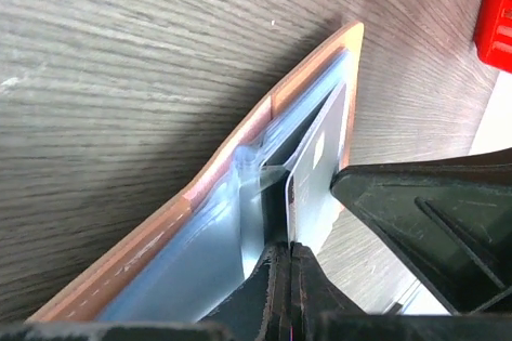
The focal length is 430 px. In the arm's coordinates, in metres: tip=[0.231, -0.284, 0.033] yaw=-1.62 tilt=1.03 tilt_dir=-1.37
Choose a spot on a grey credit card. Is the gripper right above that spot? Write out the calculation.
Grey credit card: pixel (313, 210)
Where the gripper would land: (242, 232)
Offset right in the picture ~ 0.026 m
Offset up in the picture ~ -0.001 m
Picture right, in the arm's axes = (cos(yaw), sin(yaw)) = (cos(-1.62), sin(-1.62)) = (-0.049, -0.999)
Picture up, in the arm's axes = (-sin(yaw), cos(yaw)) = (0.999, -0.049)
Move = offset right * picture right + offset up * picture up = 0.026 * (-0.049, -0.999) + (-0.001) * (0.999, -0.049) = (-0.002, -0.026) m
Target = tip + move = (0.231, -0.284) + (-0.002, -0.026) = (0.229, -0.310) m
Distance to move = sqrt((-0.002)**2 + (-0.026)**2) = 0.026 m
Lined up (within 0.02 m)? 0.026 >= 0.02, so no
